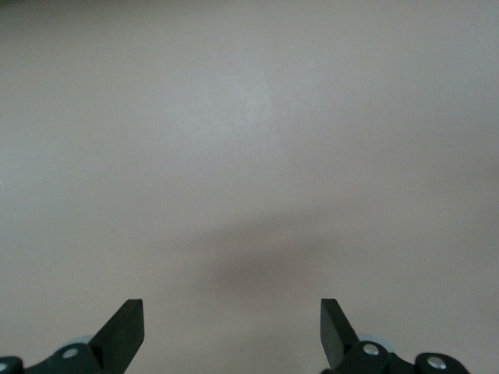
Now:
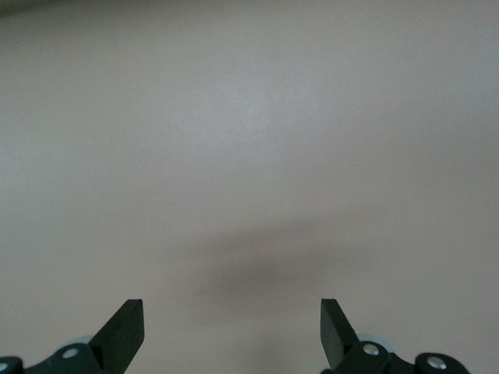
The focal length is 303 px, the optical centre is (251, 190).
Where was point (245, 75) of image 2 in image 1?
[246, 65]
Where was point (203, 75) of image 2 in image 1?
[201, 66]
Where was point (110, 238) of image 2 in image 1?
[109, 238]
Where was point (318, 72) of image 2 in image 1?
[321, 60]
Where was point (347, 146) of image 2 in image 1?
[352, 137]
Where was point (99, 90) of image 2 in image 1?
[92, 84]
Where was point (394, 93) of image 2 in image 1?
[398, 81]
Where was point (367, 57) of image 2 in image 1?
[371, 44]
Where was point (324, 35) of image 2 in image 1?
[326, 22]
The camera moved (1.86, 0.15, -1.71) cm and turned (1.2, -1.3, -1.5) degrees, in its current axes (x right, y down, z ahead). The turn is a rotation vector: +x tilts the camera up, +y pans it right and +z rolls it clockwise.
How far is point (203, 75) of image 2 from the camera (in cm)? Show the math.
In image 1: (201, 66)
Lens distortion: small
Corrected for the turn = (201, 66) rotated by (-1.2, 1.3, 1.5) degrees = (212, 73)
Parallax in x = 212 - 203 = 9 px, too small to triangulate
Estimated depth ≈ 56.5 cm
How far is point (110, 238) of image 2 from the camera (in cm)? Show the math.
In image 1: (109, 238)
Lens distortion: small
Corrected for the turn = (109, 238) rotated by (-1.2, 1.3, 1.5) degrees = (116, 240)
Parallax in x = 116 - 110 = 6 px, too small to triangulate
Estimated depth ≈ 60.3 cm
